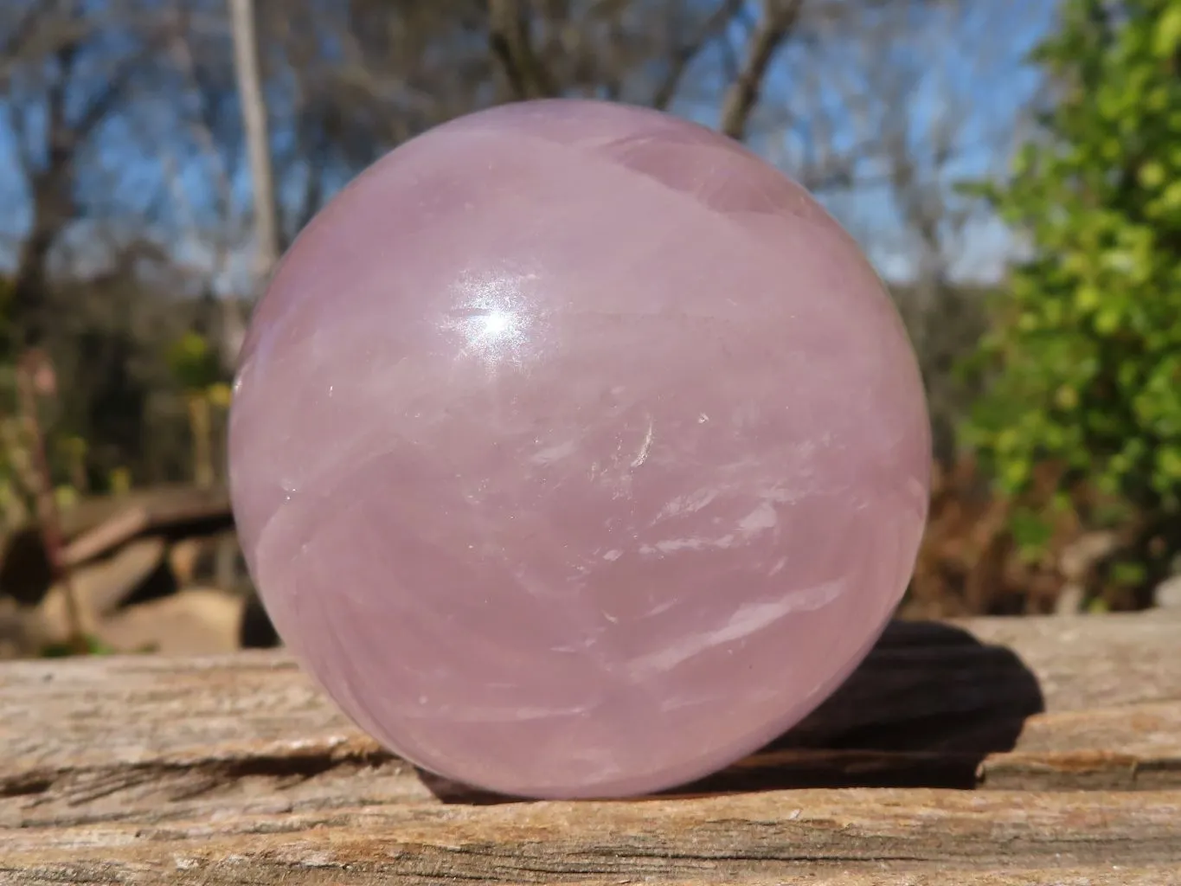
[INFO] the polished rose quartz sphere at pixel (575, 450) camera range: 106 millimetres
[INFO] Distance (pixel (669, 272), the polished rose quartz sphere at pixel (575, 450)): 18 millimetres
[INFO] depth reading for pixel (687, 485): 107 millimetres
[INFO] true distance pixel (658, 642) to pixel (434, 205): 46 millimetres
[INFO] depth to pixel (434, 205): 115 millimetres
